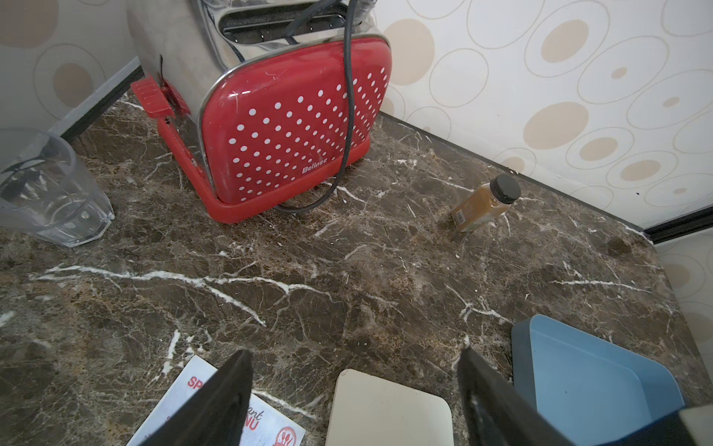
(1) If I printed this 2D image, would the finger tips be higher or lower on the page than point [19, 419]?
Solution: higher
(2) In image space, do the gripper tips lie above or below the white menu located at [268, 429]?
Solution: above
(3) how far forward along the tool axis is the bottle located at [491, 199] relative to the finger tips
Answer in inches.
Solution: ~11.2 inches
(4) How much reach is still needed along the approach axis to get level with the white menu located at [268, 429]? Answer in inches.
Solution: ~3.0 inches
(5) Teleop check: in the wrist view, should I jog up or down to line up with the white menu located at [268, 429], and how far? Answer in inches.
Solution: down: 8.0 inches
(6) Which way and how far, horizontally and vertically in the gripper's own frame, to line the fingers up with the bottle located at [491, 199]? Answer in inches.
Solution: right: 8.1 inches and down: 2.0 inches
